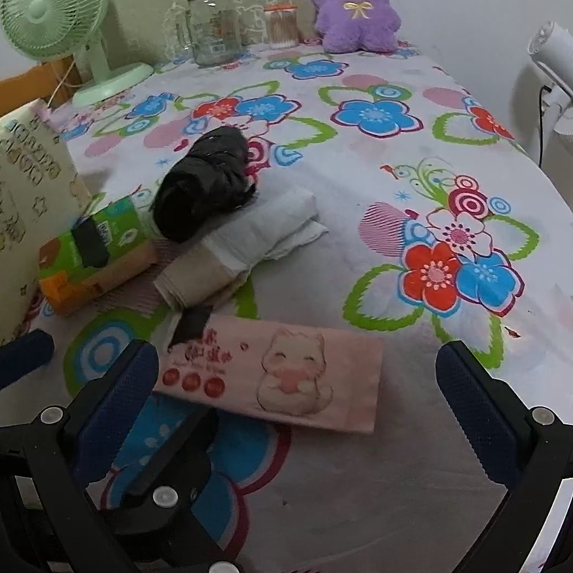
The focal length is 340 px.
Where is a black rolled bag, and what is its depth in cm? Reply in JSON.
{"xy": [204, 190], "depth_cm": 16.2}
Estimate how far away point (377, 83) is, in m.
0.345
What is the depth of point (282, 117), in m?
0.294
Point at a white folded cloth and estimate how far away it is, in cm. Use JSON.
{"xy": [269, 231], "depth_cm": 17.3}
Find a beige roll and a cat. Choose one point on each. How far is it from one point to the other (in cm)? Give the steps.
Beige roll: pixel (195, 281), depth ≈ 15.4 cm
Cat: pixel (283, 373), depth ≈ 11.9 cm
Gap across the image ≈ 5.3 cm
Depth gap = 15.4 - 11.9 = 3.5 cm
Straight-line distance = sqrt(gap across the image^2 + depth gap^2) = sqrt(5.3^2 + 3.5^2) = 6.4 cm
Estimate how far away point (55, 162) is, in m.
0.191
